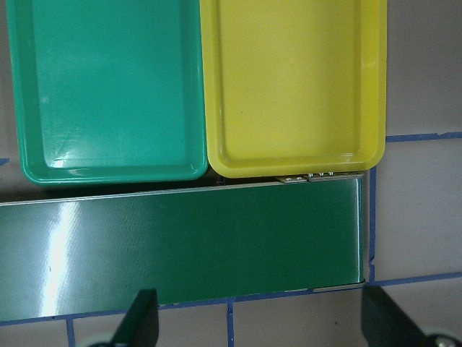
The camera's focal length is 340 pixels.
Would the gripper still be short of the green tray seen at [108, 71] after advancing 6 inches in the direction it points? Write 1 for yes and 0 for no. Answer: 1
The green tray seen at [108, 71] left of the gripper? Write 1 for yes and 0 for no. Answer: 1
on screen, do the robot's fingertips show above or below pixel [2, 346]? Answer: above
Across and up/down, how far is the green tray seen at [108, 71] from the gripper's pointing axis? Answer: left 7.3 inches and up 6.4 inches
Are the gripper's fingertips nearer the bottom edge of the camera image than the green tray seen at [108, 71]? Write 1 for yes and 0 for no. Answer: 1
